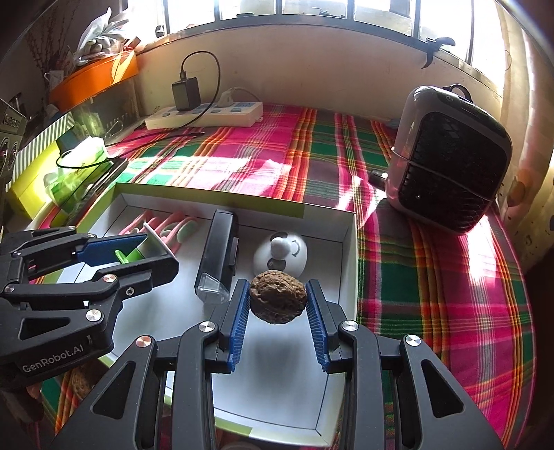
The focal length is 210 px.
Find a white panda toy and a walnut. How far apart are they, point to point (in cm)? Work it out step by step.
White panda toy: pixel (283, 250), depth ≈ 13.8 cm
Walnut: pixel (277, 296), depth ≈ 10.1 cm
Offset across the image ≈ 2.0 cm
Depth offset = 13.8 − 10.1 = 3.7 cm
Straight-line distance = √(offset across the image² + depth offset²) = √(2.0² + 3.7²) = 4.2 cm
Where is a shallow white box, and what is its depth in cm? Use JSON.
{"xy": [277, 396], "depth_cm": 9.8}
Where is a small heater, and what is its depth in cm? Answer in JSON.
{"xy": [450, 156], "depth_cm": 12.2}
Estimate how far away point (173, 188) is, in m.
0.168
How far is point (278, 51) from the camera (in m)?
0.315
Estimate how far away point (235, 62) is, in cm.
34.5
